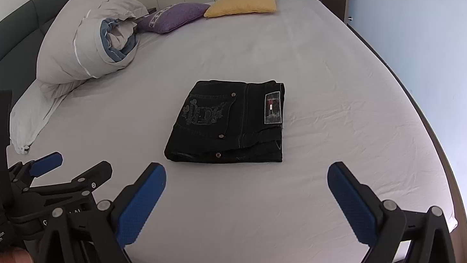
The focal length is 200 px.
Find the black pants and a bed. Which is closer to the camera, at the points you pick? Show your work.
Black pants: at (228, 124), depth ≈ 44.5 cm
Bed: at (326, 81), depth ≈ 53.5 cm
Compare the depths: 44.5 < 53.5
Closer to the camera: black pants
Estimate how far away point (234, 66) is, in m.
0.658
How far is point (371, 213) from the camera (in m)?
0.064
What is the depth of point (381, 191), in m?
0.285
